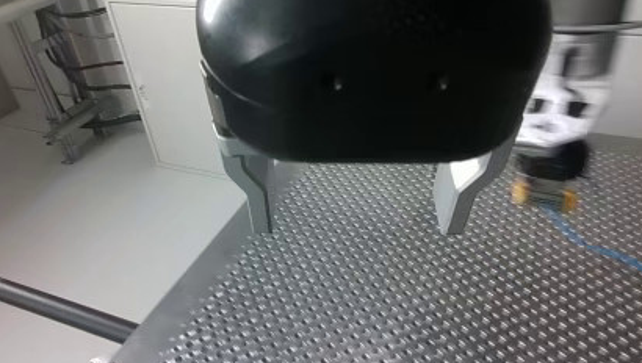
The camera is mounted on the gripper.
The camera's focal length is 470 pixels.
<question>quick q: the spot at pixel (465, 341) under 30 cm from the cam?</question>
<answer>No</answer>
